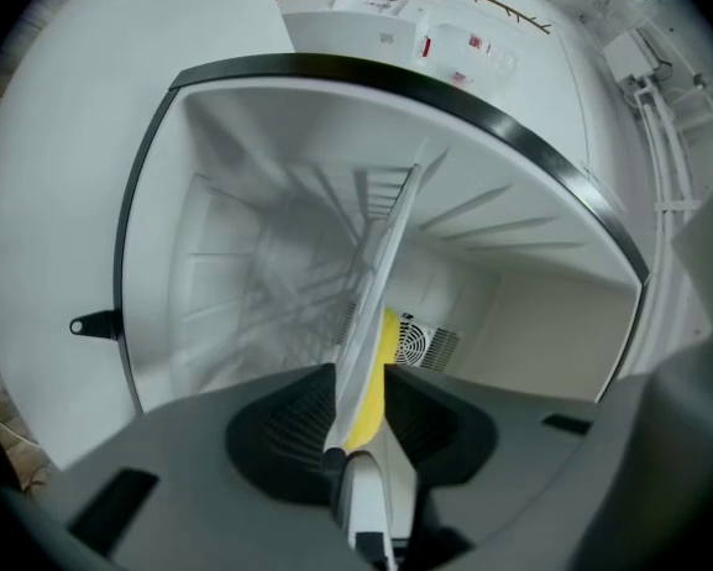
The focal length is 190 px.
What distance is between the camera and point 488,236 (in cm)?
15.8

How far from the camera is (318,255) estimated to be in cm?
28.3

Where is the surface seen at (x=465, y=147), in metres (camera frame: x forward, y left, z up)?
(0.066, -0.050, 0.064)

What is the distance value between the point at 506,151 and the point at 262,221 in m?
0.267

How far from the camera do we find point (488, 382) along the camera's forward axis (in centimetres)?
22.8

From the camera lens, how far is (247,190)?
0.585 feet

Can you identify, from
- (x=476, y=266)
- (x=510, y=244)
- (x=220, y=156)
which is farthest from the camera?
(x=476, y=266)

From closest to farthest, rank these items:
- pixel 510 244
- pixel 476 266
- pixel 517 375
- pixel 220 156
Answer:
1. pixel 220 156
2. pixel 510 244
3. pixel 517 375
4. pixel 476 266

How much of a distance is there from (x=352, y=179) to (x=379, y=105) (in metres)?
0.092

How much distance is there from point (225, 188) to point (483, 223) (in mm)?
242

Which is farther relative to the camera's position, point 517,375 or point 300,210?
point 300,210

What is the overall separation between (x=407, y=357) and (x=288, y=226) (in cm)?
28.1

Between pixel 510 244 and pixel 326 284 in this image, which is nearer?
pixel 510 244

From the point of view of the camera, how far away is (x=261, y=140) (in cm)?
11.4

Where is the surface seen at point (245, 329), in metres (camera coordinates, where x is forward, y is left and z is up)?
(0.291, 0.189, -0.076)

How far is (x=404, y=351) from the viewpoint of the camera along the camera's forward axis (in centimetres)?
28.1

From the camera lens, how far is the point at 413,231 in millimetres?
256

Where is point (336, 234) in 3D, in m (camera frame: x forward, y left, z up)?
(0.276, 0.031, 0.078)

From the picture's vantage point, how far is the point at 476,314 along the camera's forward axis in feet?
0.920

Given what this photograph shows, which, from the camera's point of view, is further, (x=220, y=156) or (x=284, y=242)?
(x=284, y=242)

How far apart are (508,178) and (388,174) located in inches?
3.11

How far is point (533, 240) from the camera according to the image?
0.380 feet

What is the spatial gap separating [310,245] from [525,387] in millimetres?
357
